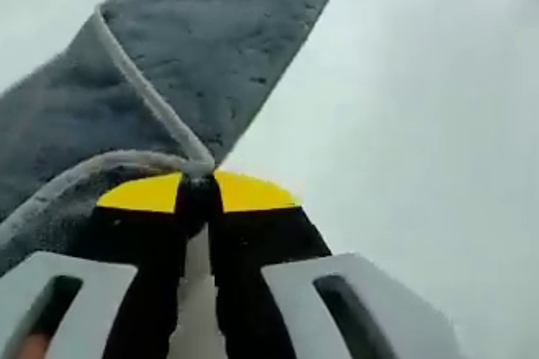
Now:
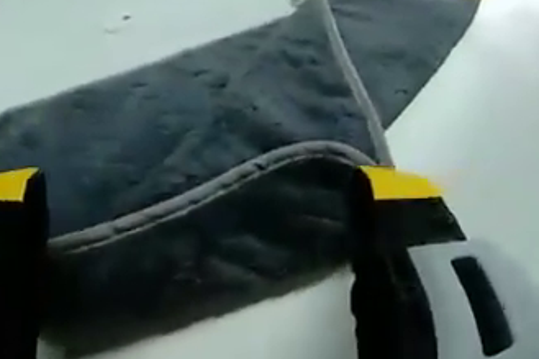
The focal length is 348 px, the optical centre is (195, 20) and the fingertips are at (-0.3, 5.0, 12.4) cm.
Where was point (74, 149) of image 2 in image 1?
out of view
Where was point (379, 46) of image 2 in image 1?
[230, 27]
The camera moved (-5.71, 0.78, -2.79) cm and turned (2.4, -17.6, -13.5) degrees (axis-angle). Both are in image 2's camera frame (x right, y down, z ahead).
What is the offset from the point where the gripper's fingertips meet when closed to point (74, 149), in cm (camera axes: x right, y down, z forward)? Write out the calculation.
In image 1: out of view, so can't triangulate
Depth by eye ≈ 18.5 cm
Right of the camera ≈ -7.0 cm
Down from the camera ≈ 7.6 cm
From the fingertips = (right, down, depth) - fingertips = (-7.0, 7.6, 18.5) - (-0.3, 5.0, 12.4) = (-6.7, 2.6, 6.1) cm
Is that point where the fingertips would close? no
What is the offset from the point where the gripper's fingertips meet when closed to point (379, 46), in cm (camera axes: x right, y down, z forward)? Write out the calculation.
In image 1: (230, 27)
Lens distortion: too large to triangulate
Depth by eye ≈ 26.7 cm
Right of the camera ≈ 15.7 cm
Down from the camera ≈ 2.2 cm
From the fingertips = (right, down, depth) - fingertips = (15.7, 2.2, 26.7) - (-0.3, 5.0, 12.4) = (16.0, -2.8, 14.3) cm
Is that point where the fingertips would close? no
